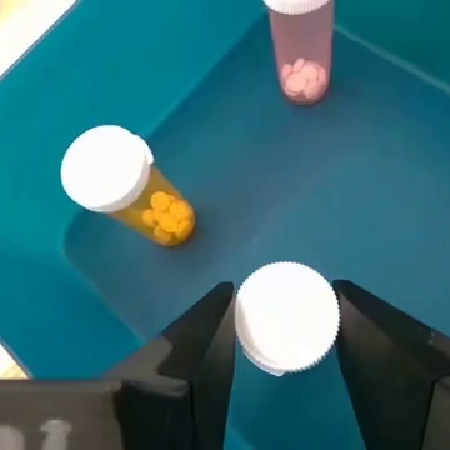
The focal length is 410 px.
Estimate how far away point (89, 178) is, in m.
0.126
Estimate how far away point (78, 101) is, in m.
0.157
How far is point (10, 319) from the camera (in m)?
0.128
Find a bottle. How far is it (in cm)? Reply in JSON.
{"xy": [114, 183], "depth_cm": 12.4}
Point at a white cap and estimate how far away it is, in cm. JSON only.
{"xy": [286, 301], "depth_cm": 10.5}
